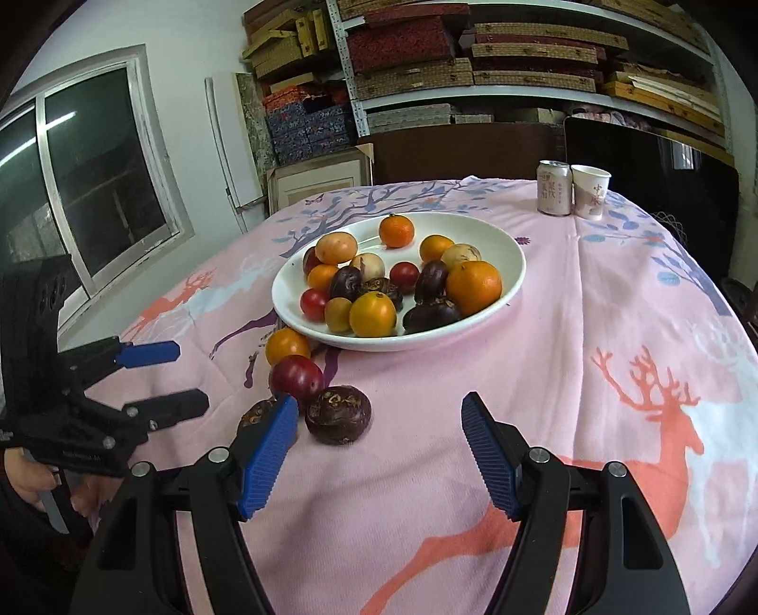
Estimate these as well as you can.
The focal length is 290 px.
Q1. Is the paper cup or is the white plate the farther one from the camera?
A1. paper cup

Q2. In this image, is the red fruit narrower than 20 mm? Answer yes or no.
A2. No

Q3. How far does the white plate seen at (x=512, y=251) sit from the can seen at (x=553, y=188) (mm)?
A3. 238

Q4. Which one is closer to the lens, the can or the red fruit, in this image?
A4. red fruit

